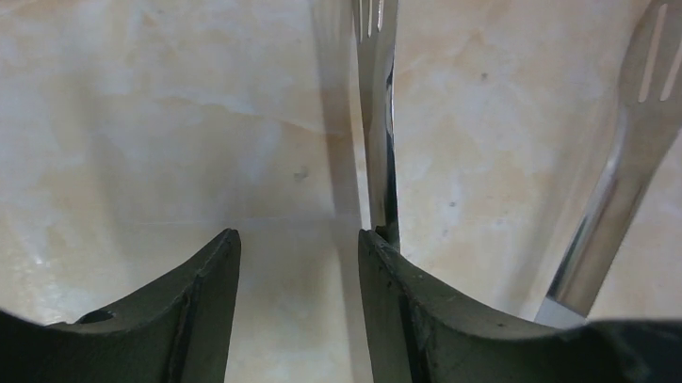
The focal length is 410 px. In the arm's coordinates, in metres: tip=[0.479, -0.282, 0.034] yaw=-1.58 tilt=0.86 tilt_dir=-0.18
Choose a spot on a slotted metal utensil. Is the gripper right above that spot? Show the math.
Slotted metal utensil: pixel (656, 68)
Going straight down, the gripper lands at: (292, 236)
Error right in the image ≈ 0.169 m
Error up in the image ≈ 0.074 m
Image right, in the arm's axes = (cos(yaw), sin(yaw)) = (cos(-1.58), sin(-1.58)) = (-0.009, -1.000)
Image up, in the arm's axes = (-sin(yaw), cos(yaw)) = (1.000, -0.009)
Move = error right * image right + error up * image up = 0.169 * (-0.009, -1.000) + 0.074 * (1.000, -0.009) = (0.072, -0.170) m
New position = tip + move = (0.479, -0.282) + (0.072, -0.170) = (0.551, -0.452) m
Distance to move = sqrt(0.072^2 + (-0.170)^2) = 0.185 m
Lined up (within 0.02 m)? 0.185 >= 0.02, so no
